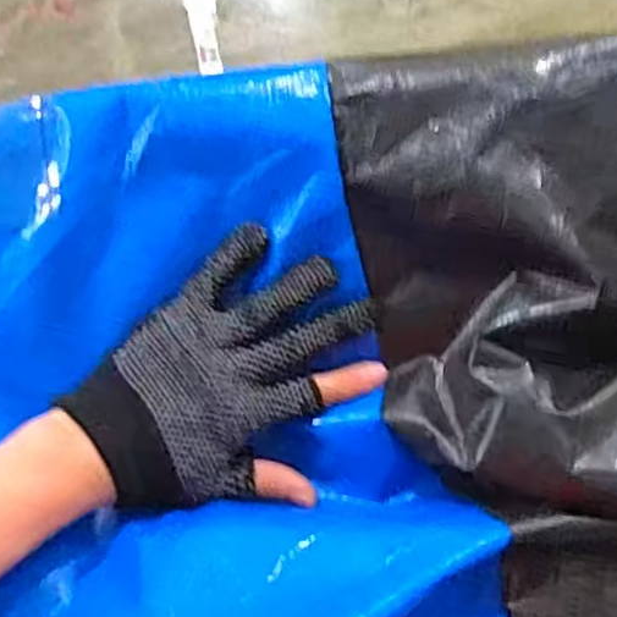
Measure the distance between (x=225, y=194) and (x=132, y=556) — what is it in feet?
0.624

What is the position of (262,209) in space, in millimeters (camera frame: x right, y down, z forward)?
(-23, -52, 405)

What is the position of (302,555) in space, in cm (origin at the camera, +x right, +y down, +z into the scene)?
(-0.2, 11.8, 37.2)

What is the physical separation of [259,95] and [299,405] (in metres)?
0.161

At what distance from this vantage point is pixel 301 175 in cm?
39.7

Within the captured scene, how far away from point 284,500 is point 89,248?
0.557 ft

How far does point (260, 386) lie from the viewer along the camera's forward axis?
409 mm

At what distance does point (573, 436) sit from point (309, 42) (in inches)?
10.48

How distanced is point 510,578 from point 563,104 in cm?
23.6

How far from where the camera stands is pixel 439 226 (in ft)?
1.245

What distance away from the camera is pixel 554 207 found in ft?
1.209

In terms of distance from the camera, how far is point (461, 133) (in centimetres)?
36.9

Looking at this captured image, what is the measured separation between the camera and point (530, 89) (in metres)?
0.369

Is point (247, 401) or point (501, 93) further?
point (247, 401)

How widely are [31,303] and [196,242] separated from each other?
93 millimetres

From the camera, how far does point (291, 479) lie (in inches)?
16.49

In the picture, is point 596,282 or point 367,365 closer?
point 596,282

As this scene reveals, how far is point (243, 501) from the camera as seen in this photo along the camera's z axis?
0.421 m

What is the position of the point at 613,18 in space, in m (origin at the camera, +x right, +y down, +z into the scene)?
(0.176, -0.167, 0.425)

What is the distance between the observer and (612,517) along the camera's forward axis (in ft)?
1.209
